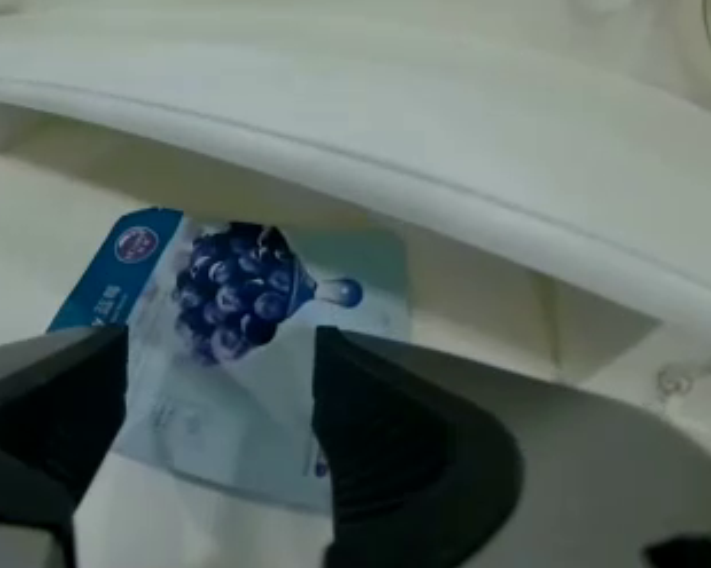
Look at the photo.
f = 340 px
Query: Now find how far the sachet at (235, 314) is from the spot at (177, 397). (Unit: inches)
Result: 1.6 inches
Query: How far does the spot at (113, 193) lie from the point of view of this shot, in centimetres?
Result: 17.0 centimetres
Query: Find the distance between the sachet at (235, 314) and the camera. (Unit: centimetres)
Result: 14.9 centimetres
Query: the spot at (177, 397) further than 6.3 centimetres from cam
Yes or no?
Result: yes
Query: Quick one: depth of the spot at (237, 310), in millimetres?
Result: 150 millimetres
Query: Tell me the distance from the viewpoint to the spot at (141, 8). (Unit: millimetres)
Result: 137 millimetres
